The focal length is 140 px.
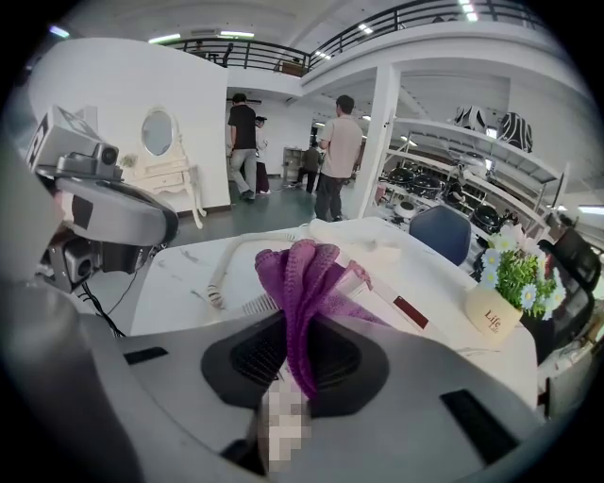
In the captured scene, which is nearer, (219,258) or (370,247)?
(219,258)

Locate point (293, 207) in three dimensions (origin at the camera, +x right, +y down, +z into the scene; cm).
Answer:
(-12.0, -62.6, 266.6)

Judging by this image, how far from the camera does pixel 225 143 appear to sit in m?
1.63

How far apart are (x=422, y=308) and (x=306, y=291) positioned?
248 millimetres

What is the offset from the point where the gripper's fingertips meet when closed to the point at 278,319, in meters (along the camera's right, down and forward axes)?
(-0.005, -0.009, -0.034)

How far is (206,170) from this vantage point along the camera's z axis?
1.68 m

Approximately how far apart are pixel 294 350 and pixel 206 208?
8.023 feet

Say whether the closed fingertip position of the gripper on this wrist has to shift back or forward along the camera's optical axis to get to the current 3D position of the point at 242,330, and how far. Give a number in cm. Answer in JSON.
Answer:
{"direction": "back", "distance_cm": 4.2}

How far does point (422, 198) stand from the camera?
4.068 feet

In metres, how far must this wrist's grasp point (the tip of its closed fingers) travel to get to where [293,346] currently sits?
0.04

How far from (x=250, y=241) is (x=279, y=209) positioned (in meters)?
2.23

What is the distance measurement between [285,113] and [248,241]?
536.9cm

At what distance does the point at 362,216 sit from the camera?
2131 mm

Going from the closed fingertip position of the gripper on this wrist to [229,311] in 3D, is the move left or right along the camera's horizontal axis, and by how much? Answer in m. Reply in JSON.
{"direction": "left", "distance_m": 0.085}

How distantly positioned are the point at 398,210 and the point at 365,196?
20.49 inches

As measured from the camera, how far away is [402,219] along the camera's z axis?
1.56m

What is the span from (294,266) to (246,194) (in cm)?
279.7

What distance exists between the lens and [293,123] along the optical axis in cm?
403.9

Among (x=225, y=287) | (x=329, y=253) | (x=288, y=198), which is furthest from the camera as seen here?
(x=288, y=198)

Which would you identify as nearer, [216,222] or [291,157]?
[216,222]

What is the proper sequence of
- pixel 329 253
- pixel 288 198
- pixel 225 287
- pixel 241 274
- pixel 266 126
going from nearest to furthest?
pixel 329 253 → pixel 225 287 → pixel 241 274 → pixel 288 198 → pixel 266 126

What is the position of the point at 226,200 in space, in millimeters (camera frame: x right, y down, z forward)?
(-1171, -625, 2064)

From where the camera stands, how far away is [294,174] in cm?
509.9

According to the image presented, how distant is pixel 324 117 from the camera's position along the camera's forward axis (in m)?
4.44

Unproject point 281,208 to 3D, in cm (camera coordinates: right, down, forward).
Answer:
(-33.7, -57.9, 253.3)

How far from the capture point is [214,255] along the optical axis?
9.89 inches

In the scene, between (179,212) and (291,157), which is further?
(291,157)
